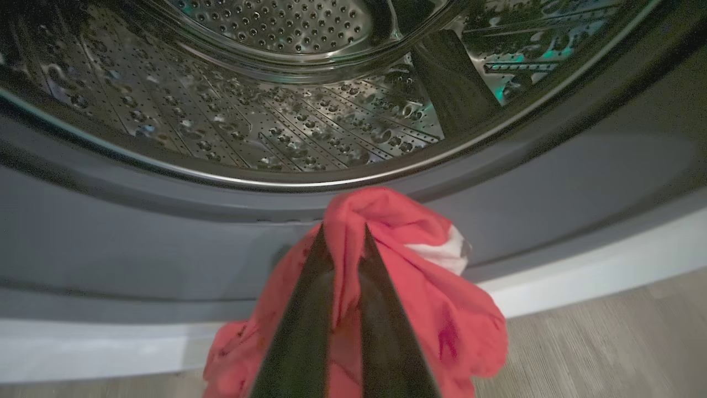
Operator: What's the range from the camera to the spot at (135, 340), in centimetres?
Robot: Estimated at 17 cm.
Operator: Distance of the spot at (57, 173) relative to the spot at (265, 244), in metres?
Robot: About 0.11 m, straight-line.
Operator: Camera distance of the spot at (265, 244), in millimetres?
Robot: Roughly 180 mm.
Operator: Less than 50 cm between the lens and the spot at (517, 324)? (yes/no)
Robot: Yes
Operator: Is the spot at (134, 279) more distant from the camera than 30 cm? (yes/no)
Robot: No
